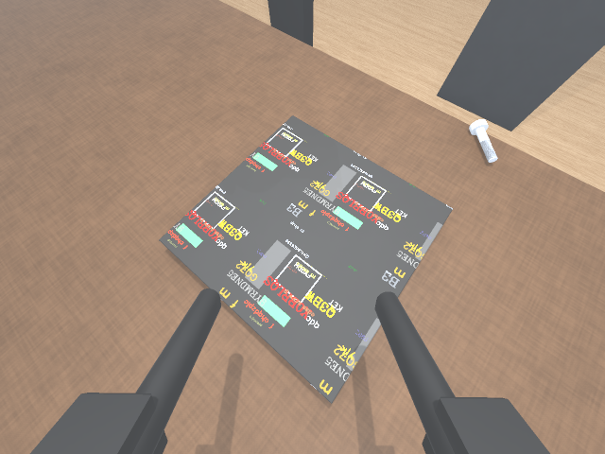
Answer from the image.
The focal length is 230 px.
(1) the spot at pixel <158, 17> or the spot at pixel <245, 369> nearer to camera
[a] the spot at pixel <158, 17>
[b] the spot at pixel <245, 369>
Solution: b
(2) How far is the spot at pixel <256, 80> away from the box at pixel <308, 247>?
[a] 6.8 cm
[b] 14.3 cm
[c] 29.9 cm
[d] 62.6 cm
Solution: c
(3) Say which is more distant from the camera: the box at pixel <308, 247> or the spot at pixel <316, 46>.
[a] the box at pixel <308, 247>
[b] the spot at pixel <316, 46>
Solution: b
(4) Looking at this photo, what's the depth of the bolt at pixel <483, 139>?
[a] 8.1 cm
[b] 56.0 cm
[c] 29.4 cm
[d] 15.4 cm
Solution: c
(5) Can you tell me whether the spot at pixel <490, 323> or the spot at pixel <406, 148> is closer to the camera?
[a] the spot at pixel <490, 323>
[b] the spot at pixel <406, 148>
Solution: a
